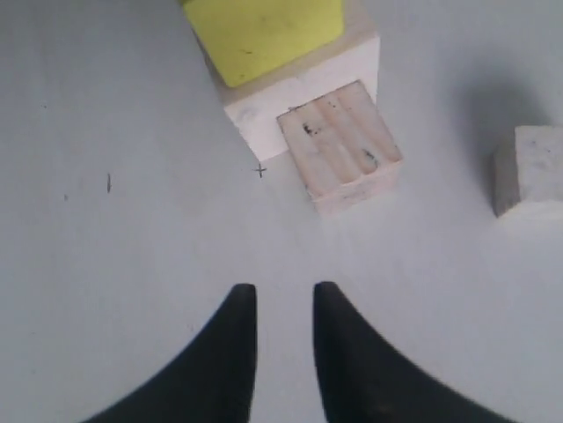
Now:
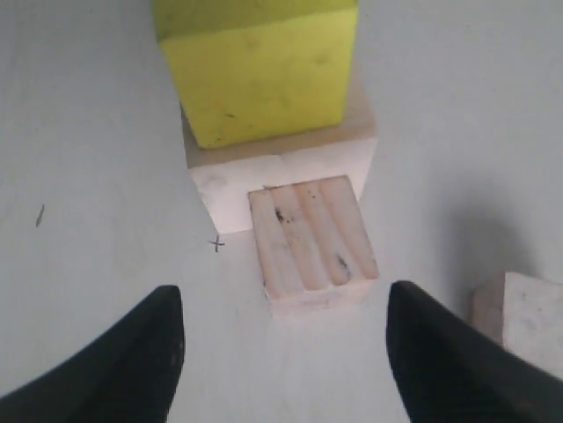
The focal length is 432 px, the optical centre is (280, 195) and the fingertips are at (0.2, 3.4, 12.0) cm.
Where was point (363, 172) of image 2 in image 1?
[373, 72]
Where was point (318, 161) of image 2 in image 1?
[331, 73]
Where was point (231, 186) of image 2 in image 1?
[262, 115]
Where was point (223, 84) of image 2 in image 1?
[234, 26]
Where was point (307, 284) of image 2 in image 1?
[342, 179]
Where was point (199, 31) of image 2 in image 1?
out of view
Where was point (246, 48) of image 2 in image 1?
out of view
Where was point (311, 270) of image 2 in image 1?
[344, 167]
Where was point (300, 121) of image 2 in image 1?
[307, 41]
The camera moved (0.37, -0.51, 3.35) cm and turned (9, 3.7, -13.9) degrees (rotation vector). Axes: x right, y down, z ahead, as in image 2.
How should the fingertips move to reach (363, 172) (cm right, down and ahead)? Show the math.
In image 1: (373, 72)
Lens distortion: small
Without the rotation = (373, 72) rotated by (-9, -3.7, 13.9) degrees = (360, 165)
Parallax in y = 165 - 172 = -7 px, too small to triangulate
Depth ≈ 20.5 cm
Right of the camera = (x - centre x) × depth / focal length = (363 - 280) × 20.5 / 432 = 3.9 cm
Down from the camera = (y - centre y) × depth / focal length = (172 - 195) × 20.5 / 432 = -1.1 cm
Offset = (right, down, depth) - fingertips = (3.9, -1.1, 20.5) - (0.2, 3.4, 12.0) = (3.7, -4.5, 8.5) cm
Is that point where the fingertips would close? no
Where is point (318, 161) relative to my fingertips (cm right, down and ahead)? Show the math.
In image 1: (331, 73)
Lens distortion: small
Without the rotation = (331, 73) rotated by (-9, -3.7, 13.9) degrees = (321, 155)
Parallax in y = 155 - 161 = -6 px, too small to triangulate
Depth ≈ 18.7 cm
Right of the camera = (x - centre x) × depth / focal length = (318 - 280) × 18.7 / 432 = 1.6 cm
Down from the camera = (y - centre y) × depth / focal length = (161 - 195) × 18.7 / 432 = -1.5 cm
Offset = (right, down, depth) - fingertips = (1.6, -1.5, 18.7) - (0.2, 3.4, 12.0) = (1.4, -4.9, 6.7) cm
Is that point where the fingertips would close? no
